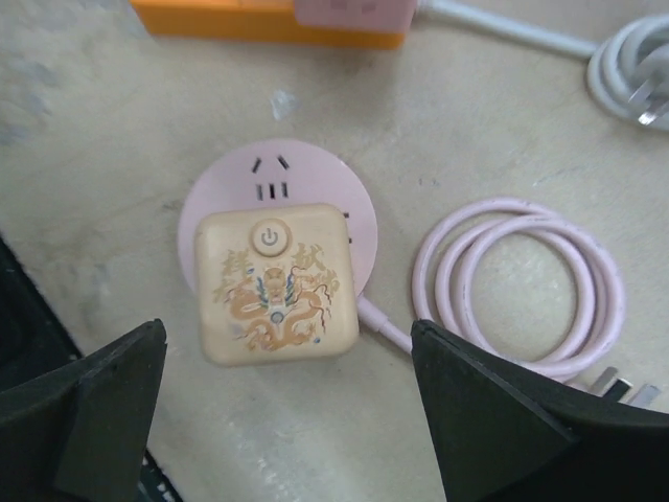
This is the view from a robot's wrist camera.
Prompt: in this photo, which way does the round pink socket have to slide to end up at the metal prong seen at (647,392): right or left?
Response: Right.

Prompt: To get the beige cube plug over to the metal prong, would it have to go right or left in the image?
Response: Right.

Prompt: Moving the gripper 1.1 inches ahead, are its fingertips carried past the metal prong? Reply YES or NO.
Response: YES.

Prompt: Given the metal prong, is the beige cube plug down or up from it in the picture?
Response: Up.

